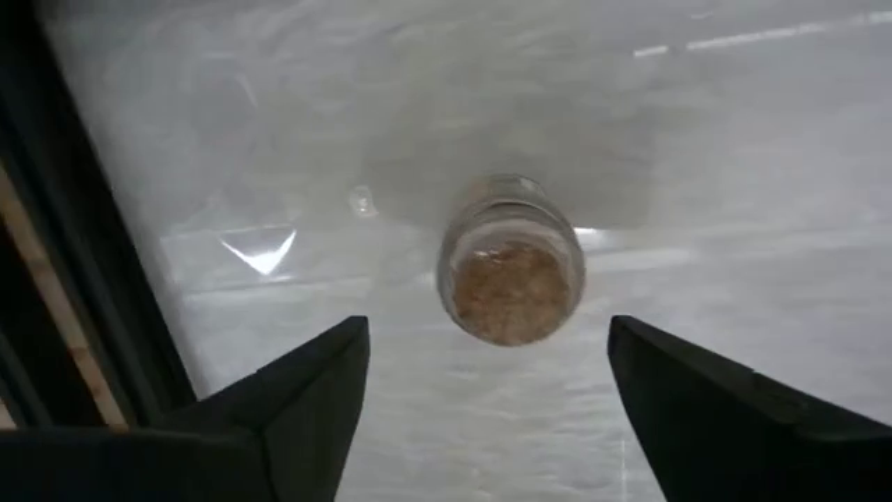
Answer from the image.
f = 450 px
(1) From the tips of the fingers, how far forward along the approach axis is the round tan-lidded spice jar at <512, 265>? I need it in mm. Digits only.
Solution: 7
